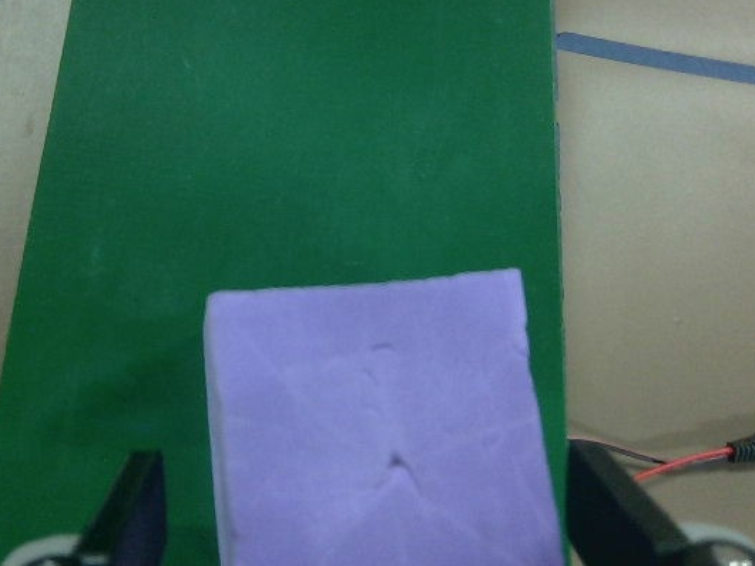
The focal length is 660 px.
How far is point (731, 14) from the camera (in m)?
0.329
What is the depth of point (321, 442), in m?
0.128
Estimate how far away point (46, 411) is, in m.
0.162
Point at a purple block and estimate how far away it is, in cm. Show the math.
Location: (376, 438)
Edges: (212, 442), (539, 417)
Apparent size = sqrt((539 - 212)^2 + (442 - 417)^2) = 328 px
True size ≈ 6.7 cm
Distance = focal length * true size / apparent size = 660 * 6.7 / 328 = 13.5 cm
